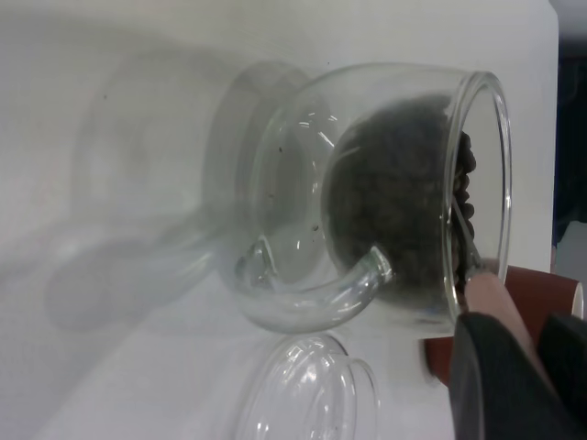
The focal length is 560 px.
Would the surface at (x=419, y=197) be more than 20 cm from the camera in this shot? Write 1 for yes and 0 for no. 0
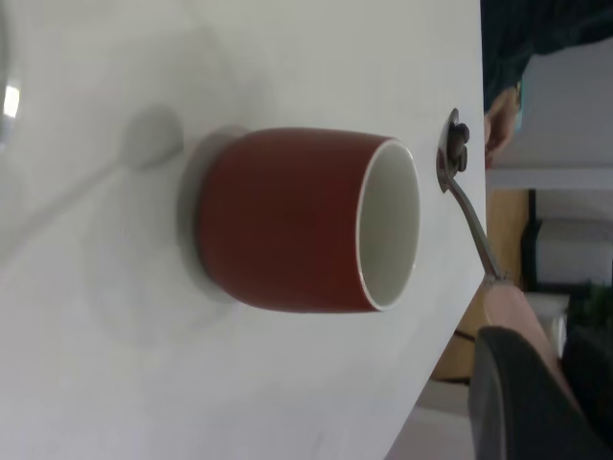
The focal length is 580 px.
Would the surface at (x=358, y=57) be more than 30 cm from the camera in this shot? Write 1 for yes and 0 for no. 1
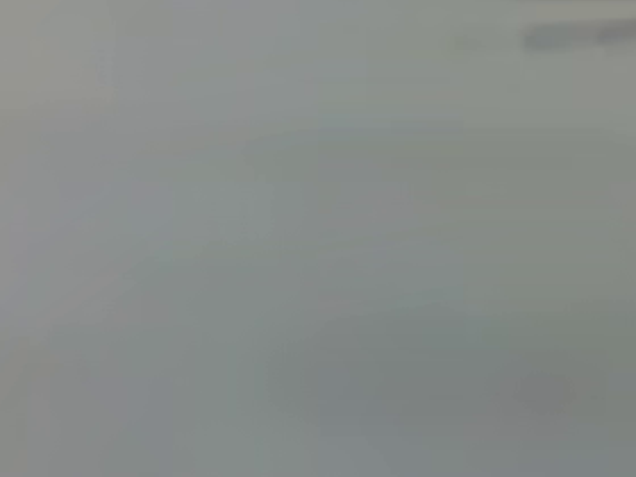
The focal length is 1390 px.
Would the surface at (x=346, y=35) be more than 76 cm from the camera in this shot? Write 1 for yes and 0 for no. 0
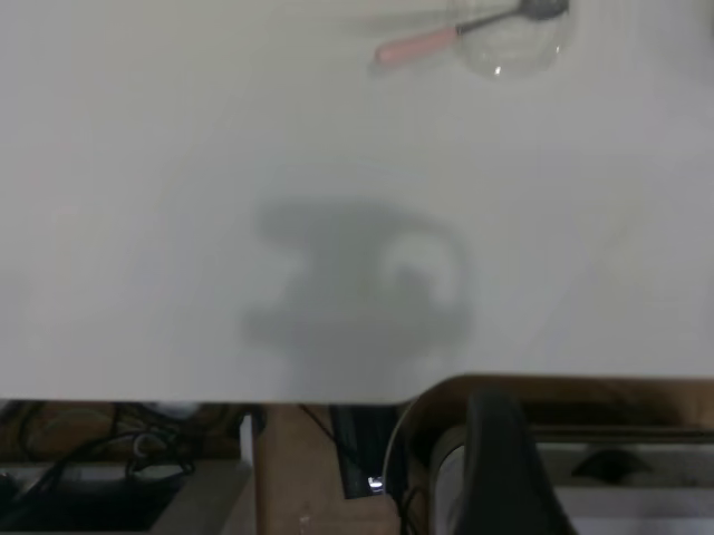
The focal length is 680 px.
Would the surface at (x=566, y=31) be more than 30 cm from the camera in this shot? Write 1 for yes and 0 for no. 1
